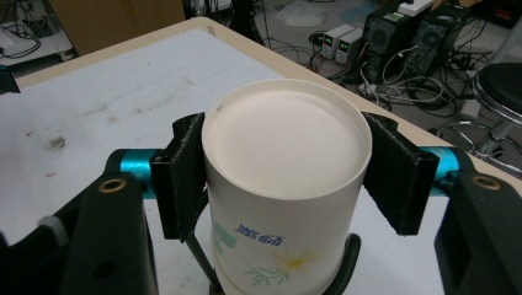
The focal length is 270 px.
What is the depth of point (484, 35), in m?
2.00
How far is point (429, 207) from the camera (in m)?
0.29
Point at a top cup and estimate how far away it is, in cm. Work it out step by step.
Location: (286, 184)
Edge pixels: (208, 186), (360, 186)
Size in pixels = 360 − 208 = 152 px
Physical size ≈ 4.9 cm
Distance from the camera = focal length × physical size ÷ size in pixels = 270 × 4.9 ÷ 152 = 8.7 cm
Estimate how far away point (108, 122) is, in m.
0.39
